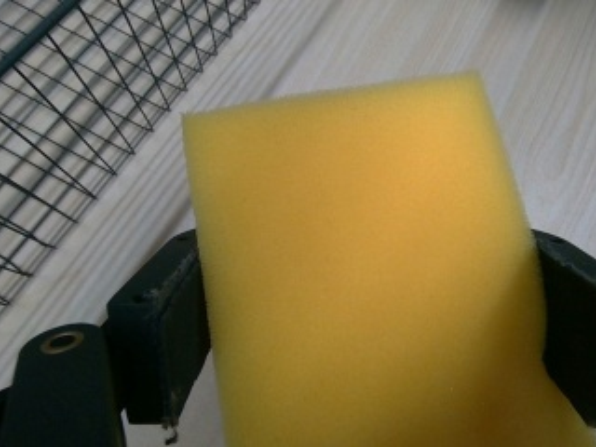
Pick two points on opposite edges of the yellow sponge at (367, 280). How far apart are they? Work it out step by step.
Real size ≈ 6.7 cm
Edge pixels: (208, 302), (535, 258)
Size in the image = √((535 − 208)² + (302 − 258)²) = 330 px
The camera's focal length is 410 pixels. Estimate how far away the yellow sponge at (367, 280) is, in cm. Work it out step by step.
Distance = focal length × real size / size in the image = 410 × 6.7 / 330 = 8.3 cm
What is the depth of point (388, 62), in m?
0.218
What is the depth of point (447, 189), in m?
0.082
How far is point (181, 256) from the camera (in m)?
0.081
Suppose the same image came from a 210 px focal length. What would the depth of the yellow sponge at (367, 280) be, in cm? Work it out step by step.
Distance = focal length × real size / size in the image = 210 × 6.7 / 330 = 4.3 cm
